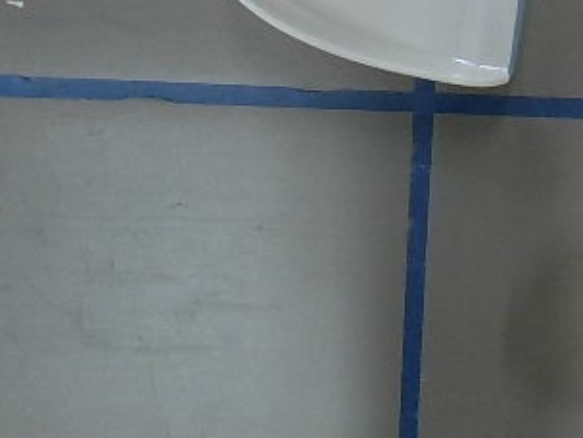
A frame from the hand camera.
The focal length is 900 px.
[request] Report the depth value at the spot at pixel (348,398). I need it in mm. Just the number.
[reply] 457
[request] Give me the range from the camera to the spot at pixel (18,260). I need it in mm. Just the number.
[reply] 458
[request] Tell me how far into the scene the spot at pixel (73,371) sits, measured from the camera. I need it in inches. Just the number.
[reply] 18.4
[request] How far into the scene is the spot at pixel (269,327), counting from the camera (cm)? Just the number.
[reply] 45.4
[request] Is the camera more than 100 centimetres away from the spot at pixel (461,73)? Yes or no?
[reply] No
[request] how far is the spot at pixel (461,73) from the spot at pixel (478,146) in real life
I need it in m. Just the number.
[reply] 0.041
